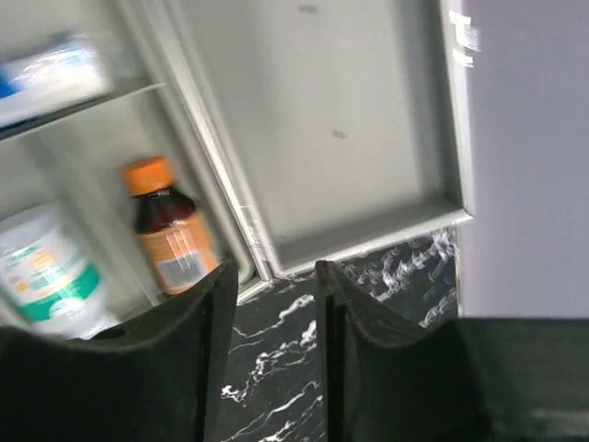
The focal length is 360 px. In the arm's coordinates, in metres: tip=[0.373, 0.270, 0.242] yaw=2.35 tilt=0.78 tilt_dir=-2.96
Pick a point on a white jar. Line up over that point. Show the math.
White jar: at (50, 281)
Going straight down, the gripper lands at: (200, 213)
Offset right in the picture ≈ -0.088 m
Offset up in the picture ≈ -0.027 m
Picture right, in the arm's axes = (cos(yaw), sin(yaw)) = (cos(2.35), sin(2.35)) = (-0.703, 0.711)
Picture up, in the arm's axes = (-sin(yaw), cos(yaw)) = (-0.711, -0.703)
Move = offset right × picture right + offset up × picture up = -0.088 × (-0.703, 0.711) + (-0.027) × (-0.711, -0.703) = (0.081, -0.044) m
New position = tip + move = (0.373, 0.270) + (0.081, -0.044) = (0.454, 0.226) m
Distance to move = √(0.081² + (-0.044)²) = 0.092 m
Lined up before the move (within 0.02 m)? 0.092 ≥ 0.02, so no
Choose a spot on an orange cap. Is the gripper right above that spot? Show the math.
Orange cap: at (148, 175)
Going straight down, the gripper lands at: (200, 213)
Offset right in the picture ≈ -0.029 m
Offset up in the picture ≈ 0.026 m
Picture right, in the arm's axes = (cos(yaw), sin(yaw)) = (cos(2.35), sin(2.35)) = (-0.703, 0.711)
Picture up, in the arm's axes = (-sin(yaw), cos(yaw)) = (-0.711, -0.703)
Move = offset right × picture right + offset up × picture up = -0.029 × (-0.703, 0.711) + 0.026 × (-0.711, -0.703) = (0.002, -0.039) m
New position = tip + move = (0.373, 0.270) + (0.002, -0.039) = (0.375, 0.231) m
Distance to move = √(0.002² + (-0.039)²) = 0.039 m
Lined up (within 0.02 m)? 0.039 ≥ 0.02, so no
